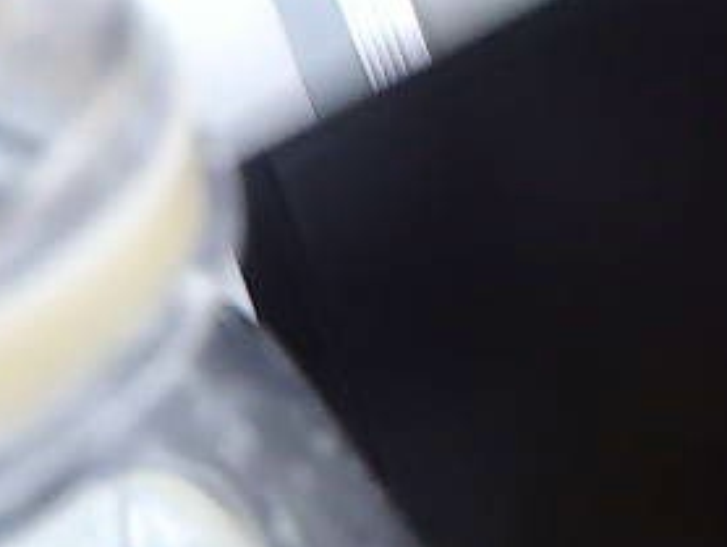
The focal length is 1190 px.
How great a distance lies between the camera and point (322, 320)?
0.822ft

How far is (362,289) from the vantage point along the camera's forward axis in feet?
0.814

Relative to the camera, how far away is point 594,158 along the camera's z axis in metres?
0.231

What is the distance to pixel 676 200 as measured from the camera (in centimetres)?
22.6

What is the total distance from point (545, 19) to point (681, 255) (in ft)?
0.165

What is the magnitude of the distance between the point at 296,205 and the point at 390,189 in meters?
0.021

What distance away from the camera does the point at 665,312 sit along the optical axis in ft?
0.745

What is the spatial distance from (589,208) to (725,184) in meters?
0.023

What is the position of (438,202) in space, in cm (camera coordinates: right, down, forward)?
(1.4, -1.4, 24.2)

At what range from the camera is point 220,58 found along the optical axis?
0.354 metres

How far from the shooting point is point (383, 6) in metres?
0.352

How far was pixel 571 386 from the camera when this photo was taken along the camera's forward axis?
0.233 m

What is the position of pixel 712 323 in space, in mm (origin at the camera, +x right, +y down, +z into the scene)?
(62, 9, 224)

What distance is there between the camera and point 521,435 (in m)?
0.238

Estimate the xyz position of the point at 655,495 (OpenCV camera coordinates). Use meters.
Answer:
(0.054, 0.042, 0.228)
